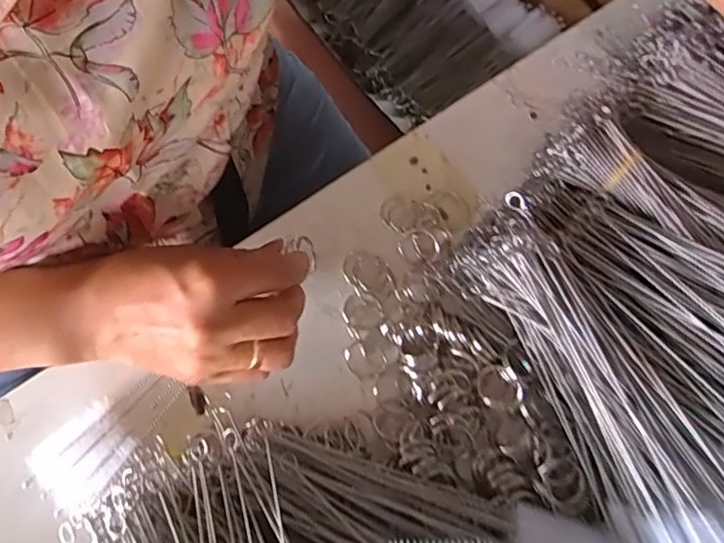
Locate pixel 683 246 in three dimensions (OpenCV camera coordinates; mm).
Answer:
(179, -18, 354)

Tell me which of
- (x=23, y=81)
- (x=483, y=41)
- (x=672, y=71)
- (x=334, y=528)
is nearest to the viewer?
(x=23, y=81)

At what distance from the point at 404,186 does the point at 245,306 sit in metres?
0.15

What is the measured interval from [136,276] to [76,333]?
4.2cm

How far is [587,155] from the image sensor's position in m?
0.36

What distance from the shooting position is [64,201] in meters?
0.21

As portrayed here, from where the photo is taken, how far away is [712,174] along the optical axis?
0.39 m

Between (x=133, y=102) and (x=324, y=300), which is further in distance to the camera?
(x=324, y=300)

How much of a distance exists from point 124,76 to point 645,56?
352 mm

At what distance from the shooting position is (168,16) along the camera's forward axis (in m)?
0.20

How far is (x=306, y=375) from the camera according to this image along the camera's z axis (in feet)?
1.17

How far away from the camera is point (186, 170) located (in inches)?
11.87

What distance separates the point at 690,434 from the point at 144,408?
0.29m

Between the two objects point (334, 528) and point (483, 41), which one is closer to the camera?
point (334, 528)

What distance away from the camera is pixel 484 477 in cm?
35.8

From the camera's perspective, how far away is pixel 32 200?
20.2 centimetres

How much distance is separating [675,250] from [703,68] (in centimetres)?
12.8

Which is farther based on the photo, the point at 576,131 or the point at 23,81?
the point at 576,131

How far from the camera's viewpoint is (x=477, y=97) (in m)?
0.40

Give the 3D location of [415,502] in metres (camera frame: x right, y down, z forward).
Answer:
(0.025, 0.122, 0.334)

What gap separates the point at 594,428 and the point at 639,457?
0.077 ft

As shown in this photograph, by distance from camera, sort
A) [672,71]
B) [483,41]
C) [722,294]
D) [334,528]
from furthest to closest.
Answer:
[483,41]
[672,71]
[722,294]
[334,528]

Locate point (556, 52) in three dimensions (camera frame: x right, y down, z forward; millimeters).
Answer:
(135, -159, 407)
